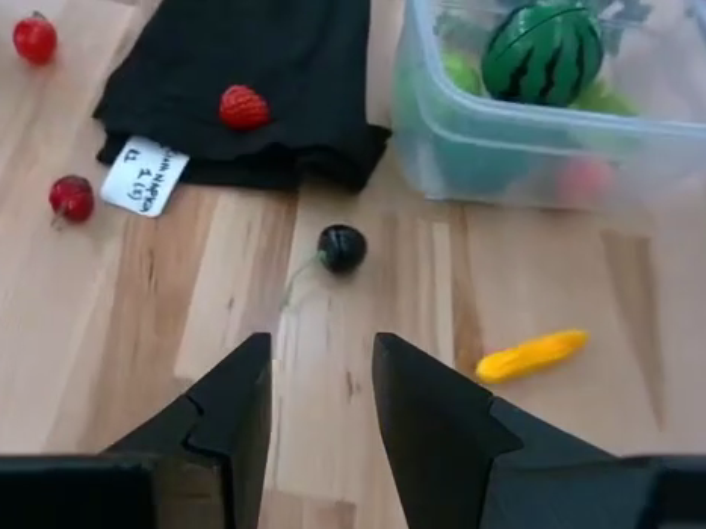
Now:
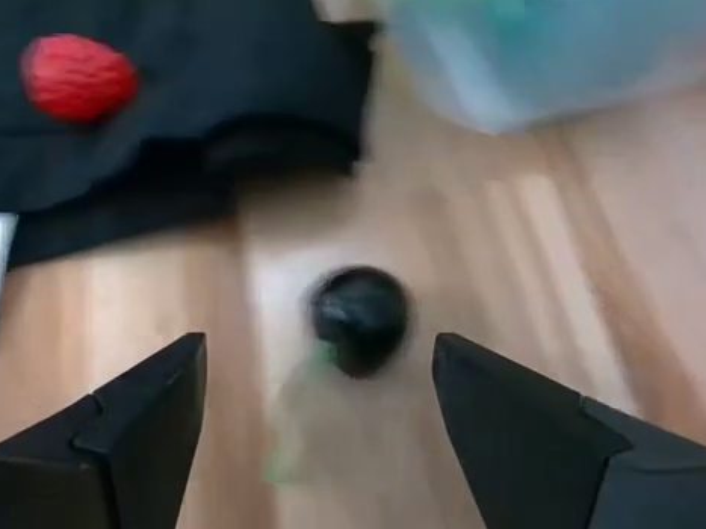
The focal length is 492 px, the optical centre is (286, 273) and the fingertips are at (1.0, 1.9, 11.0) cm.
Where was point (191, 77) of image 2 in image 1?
[298, 124]
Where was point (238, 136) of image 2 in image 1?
[316, 154]
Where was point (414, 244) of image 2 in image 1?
[376, 234]
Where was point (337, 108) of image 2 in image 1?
[361, 159]
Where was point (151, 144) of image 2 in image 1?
[274, 145]
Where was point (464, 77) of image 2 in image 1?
[425, 167]
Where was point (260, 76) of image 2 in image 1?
[334, 131]
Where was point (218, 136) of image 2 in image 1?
[306, 151]
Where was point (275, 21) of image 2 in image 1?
[345, 114]
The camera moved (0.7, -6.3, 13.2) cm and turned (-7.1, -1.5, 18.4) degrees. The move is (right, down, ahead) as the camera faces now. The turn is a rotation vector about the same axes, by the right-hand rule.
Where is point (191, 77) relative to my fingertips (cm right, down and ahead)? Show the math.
Same point in image 1: (298, 124)
Lens distortion: small
Corrected for the turn = (298, 124) rotated by (7.1, 1.5, -18.4) degrees = (252, 58)
Disparity in x = 252 - 191 = 61 px
Pixels from centre = 252 - 286 = -34 px
Depth = (focal length * move right - pixels from centre * move ahead) / disparity = (492 * 0.7 - (-34) * 13.2) / 61 = (344.4 - (-448.8)) / 61 = 793.2 / 61 = 13.0 cm
Right of the camera = (x - centre x) * depth / focal length = (191 - 286) * 13.0 / 492 = -2.5 cm
Down from the camera = (y - centre y) * depth / focal length = (77 - 273) * 13.0 / 492 = -5.2 cm
From the fingertips = (right, down, depth) - fingertips = (-2.5, -5.2, 13.0) - (1.0, 1.9, 11.0) = (-3.5, -7.1, 2.0) cm
Between the fingers? no
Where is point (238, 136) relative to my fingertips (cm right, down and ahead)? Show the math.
Same point in image 1: (316, 154)
Lens distortion: small
Corrected for the turn = (316, 154) rotated by (7.1, 1.5, -18.4) degrees = (279, 82)
Disparity in y = 82 - 136 = -54 px
Pixels from centre = 82 - 273 = -191 px
Depth = (focal length * move down - pixels from centre * move ahead) / disparity = (492 * (-6.3) - (-191) * 13.2) / (-54) = (-3099.6 - (-2521.2)) / (-54) = -578.4 / (-54) = 10.7 cm
Right of the camera = (x - centre x) * depth / focal length = (238 - 286) * 10.7 / 492 = -1.0 cm
Down from the camera = (y - centre y) * depth / focal length = (136 - 273) * 10.7 / 492 = -3.0 cm
From the fingertips = (right, down, depth) - fingertips = (-1.0, -3.0, 10.7) - (1.0, 1.9, 11.0) = (-2.0, -4.9, -0.3) cm
Between the fingers? no
